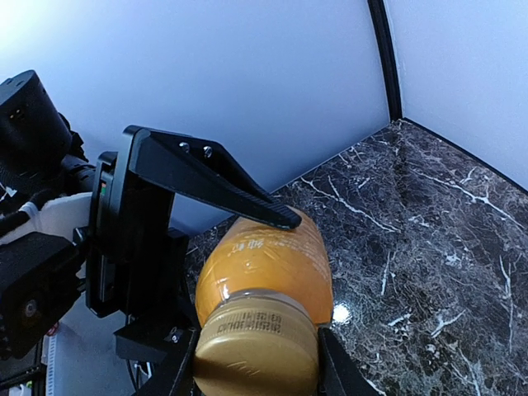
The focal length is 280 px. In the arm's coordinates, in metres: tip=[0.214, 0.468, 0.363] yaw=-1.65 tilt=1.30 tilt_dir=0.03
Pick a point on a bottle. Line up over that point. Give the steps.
Bottle: at (265, 297)
Spot straight below the gripper: (257, 342)
Offset right in the image ~ 0.009 m
Offset up in the image ~ 0.009 m
Image right, in the arm's axes = (cos(yaw), sin(yaw)) = (cos(-1.65), sin(-1.65)) = (-0.079, -0.997)
Image up, in the arm's axes = (-sin(yaw), cos(yaw)) = (0.997, -0.079)
Move = offset right * image right + offset up * image up = 0.009 * (-0.079, -0.997) + 0.009 * (0.997, -0.079) = (0.008, -0.010) m
New position = tip + move = (0.214, 0.468) + (0.008, -0.010) = (0.222, 0.458) m
Distance to move = sqrt(0.008**2 + (-0.010)**2) = 0.013 m
Lined up before the move (within 0.02 m)? 0.013 < 0.02, so yes
